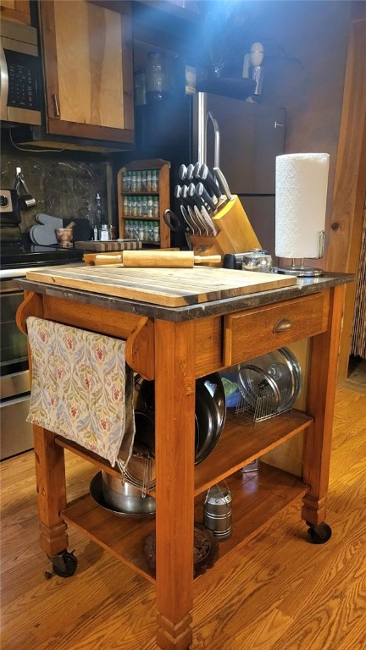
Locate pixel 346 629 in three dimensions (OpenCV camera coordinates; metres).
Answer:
(0.42, 0.78, 1.26)

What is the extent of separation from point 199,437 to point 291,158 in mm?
807

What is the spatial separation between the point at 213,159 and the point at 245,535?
1.85 m

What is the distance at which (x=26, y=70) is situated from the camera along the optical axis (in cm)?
226

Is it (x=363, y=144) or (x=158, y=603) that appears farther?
(x=363, y=144)

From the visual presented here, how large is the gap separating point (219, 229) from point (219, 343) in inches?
24.5

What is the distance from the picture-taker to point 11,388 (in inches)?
84.9

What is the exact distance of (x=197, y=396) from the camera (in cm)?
130

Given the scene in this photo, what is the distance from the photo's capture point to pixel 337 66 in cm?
276

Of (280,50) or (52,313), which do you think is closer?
(52,313)

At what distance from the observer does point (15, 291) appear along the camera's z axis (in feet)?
6.91

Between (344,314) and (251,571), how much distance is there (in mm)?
1936

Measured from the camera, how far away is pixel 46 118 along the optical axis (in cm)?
234

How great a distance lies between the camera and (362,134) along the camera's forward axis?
2.72 metres

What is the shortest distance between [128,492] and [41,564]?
40 cm

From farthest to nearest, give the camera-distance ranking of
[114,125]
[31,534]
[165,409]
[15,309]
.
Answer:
[114,125] > [15,309] > [31,534] > [165,409]

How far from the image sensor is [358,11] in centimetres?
260

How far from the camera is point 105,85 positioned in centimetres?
255

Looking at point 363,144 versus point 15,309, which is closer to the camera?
point 15,309

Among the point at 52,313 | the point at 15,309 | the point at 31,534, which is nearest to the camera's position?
the point at 52,313

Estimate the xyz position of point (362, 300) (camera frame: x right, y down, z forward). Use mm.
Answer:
(1187, -166, 3229)

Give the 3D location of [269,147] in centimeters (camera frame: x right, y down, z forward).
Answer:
(52, -107, 294)

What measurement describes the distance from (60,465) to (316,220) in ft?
3.35
